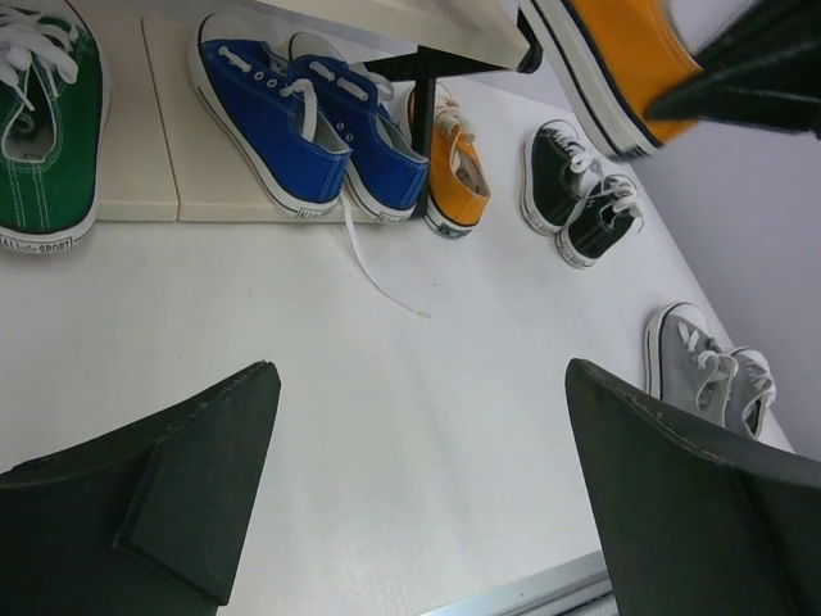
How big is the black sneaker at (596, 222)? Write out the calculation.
True span ≈ 14.4 cm
Endpoints: (561, 256), (634, 187)
Span in pixels = √((634 - 561)² + (256 - 187)²) = 100 px
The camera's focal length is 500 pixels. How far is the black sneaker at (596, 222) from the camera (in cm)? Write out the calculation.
Distance from the camera = focal length × true span / span in pixels = 500 × 14.4 / 100 = 72.0 cm
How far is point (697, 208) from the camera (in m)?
0.90
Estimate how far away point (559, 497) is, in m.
0.48
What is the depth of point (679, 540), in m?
0.08
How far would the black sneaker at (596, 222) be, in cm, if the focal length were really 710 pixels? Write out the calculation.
Distance from the camera = focal length × true span / span in pixels = 710 × 14.4 / 100 = 102.2 cm
